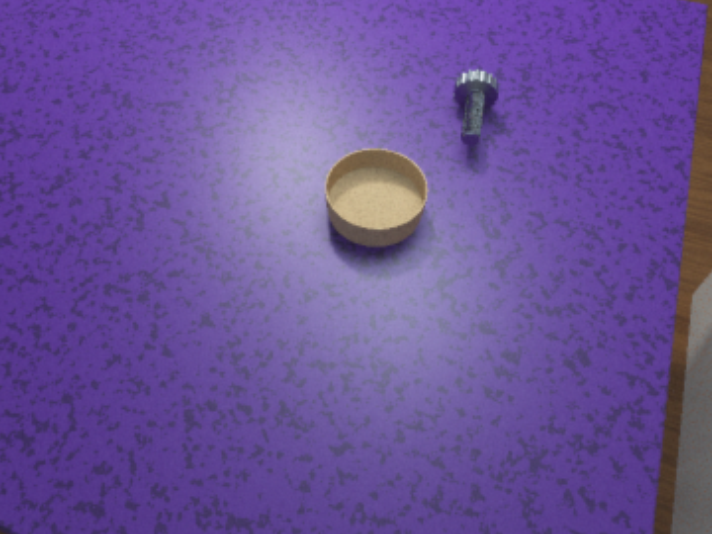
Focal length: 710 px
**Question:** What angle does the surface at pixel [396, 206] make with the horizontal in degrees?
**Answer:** 0 degrees

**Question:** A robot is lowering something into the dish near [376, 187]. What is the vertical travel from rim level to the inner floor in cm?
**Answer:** 2.5 centimeters

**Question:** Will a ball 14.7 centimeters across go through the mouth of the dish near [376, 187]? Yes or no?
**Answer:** no

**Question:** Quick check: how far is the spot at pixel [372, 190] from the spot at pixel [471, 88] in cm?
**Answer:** 16.3 centimeters

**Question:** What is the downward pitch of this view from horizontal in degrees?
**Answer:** 58 degrees

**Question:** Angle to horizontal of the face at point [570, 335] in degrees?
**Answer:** 0 degrees

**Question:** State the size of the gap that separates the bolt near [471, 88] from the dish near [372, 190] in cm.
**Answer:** 6.6 centimeters

